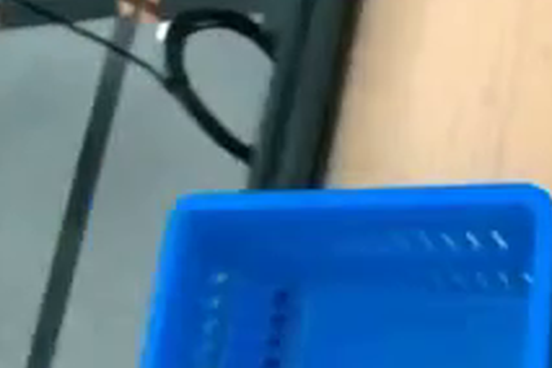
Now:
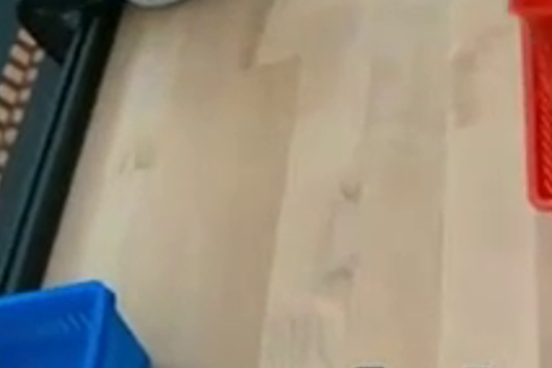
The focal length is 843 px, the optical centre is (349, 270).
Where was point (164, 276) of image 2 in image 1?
out of view
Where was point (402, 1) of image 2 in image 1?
out of view
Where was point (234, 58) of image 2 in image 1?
out of view
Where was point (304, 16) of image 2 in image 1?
out of view
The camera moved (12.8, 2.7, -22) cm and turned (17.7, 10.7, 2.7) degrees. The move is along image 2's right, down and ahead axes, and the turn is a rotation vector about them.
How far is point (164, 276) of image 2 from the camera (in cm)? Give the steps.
Same point in image 1: out of view, so can't triangulate
Depth by eye ≈ 47.6 cm
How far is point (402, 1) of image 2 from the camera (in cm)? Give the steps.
Same point in image 1: out of view, so can't triangulate
Depth by eye ≈ 51.0 cm
